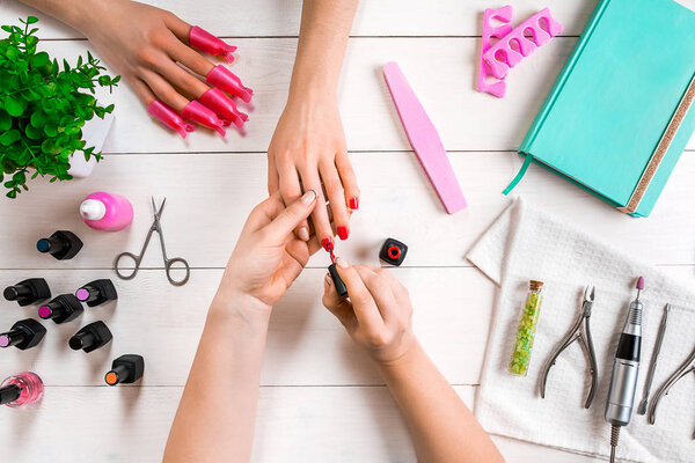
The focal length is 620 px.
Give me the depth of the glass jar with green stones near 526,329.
0.653 m
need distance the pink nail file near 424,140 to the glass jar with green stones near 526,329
0.226 m
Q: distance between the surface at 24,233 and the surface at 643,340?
0.677 m
